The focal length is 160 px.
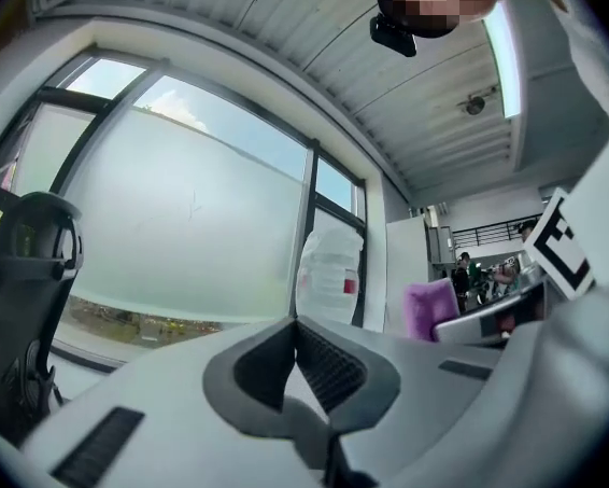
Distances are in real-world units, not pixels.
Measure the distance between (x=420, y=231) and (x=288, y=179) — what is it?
4.447 feet

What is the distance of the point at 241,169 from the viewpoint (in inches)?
42.70

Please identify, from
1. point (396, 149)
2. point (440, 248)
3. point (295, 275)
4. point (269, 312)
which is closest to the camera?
point (269, 312)

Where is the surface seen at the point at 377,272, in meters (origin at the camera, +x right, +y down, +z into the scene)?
(0.788, 0.306, 1.693)

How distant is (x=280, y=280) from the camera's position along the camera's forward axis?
1.20 metres

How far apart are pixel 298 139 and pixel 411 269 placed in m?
1.71

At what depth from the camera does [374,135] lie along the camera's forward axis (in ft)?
5.55

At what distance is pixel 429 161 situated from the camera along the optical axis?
1868 mm

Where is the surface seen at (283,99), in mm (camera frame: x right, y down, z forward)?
(-165, -1289, 1137)

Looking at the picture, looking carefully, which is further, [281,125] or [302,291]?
[281,125]

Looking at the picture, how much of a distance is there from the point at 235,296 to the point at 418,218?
1776mm

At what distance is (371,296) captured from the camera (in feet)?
5.45

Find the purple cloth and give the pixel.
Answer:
(430,309)

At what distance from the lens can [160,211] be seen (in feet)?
2.39

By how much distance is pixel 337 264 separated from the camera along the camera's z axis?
0.63 metres

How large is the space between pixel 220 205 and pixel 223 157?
37.4cm

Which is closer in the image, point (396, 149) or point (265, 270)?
point (265, 270)

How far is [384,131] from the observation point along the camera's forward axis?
5.291 feet
